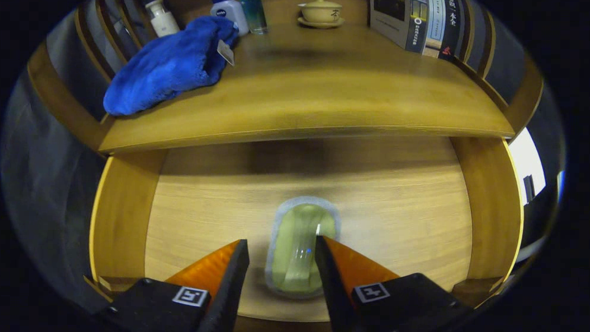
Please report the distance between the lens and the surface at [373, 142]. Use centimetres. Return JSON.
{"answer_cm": 28.3}

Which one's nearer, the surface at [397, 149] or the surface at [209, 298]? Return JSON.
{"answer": "surface at [209, 298]"}

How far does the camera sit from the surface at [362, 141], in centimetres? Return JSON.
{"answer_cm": 28.6}

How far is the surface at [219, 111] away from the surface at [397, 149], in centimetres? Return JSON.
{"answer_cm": 25.6}

